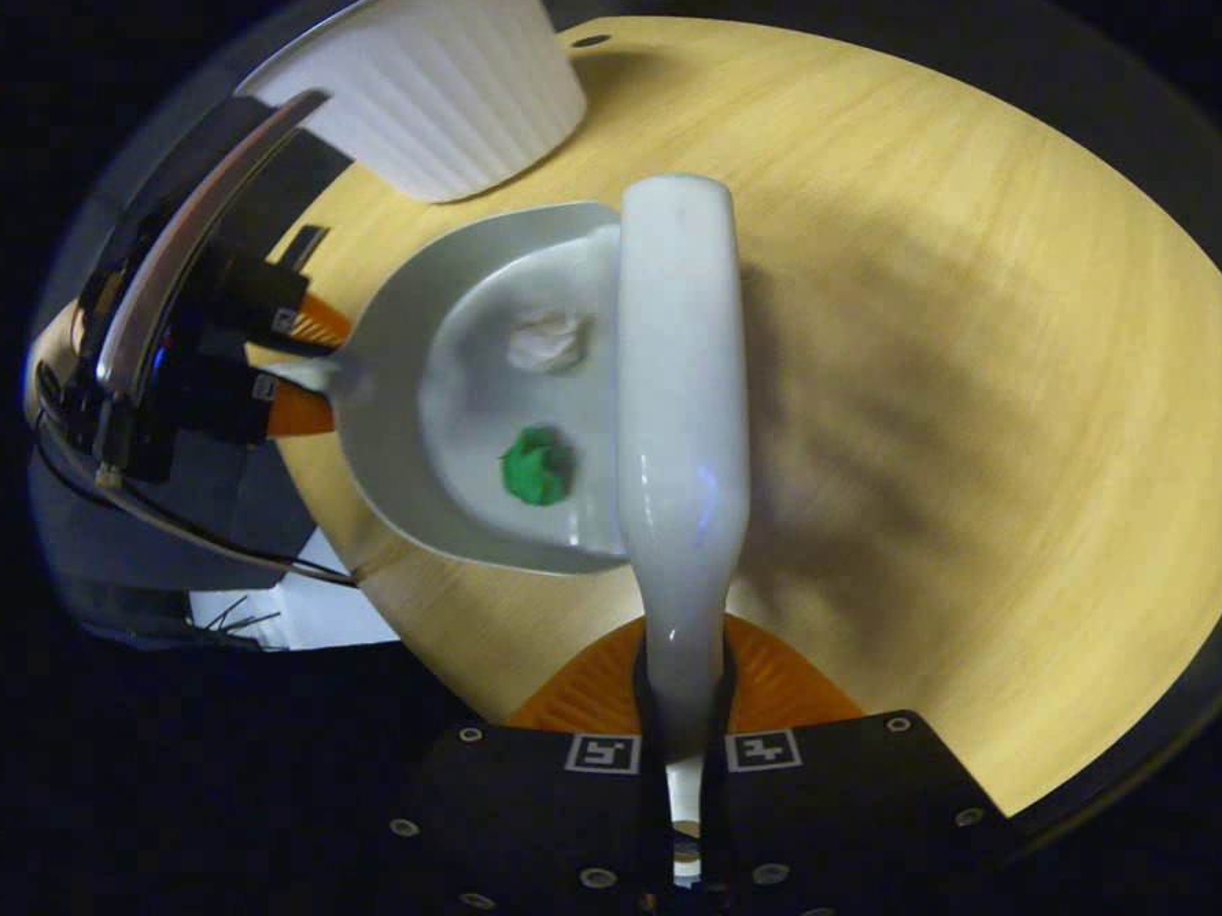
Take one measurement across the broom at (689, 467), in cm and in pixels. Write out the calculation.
Real span ≈ 3.1 cm
Edge pixels: (617, 469), (747, 467)
Span in pixels = √((747 - 617)² + (469 - 467)²) = 130 px
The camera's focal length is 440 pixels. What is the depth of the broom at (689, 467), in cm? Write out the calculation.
Distance from the camera = focal length × real span / span in pixels = 440 × 3.1 / 130 = 10.5 cm
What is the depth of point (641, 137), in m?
0.23
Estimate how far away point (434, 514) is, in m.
0.19
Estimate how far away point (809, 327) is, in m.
0.19
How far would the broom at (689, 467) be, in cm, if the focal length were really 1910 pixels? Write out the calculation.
Distance from the camera = focal length × real span / span in pixels = 1910 × 3.1 / 130 = 45.5 cm
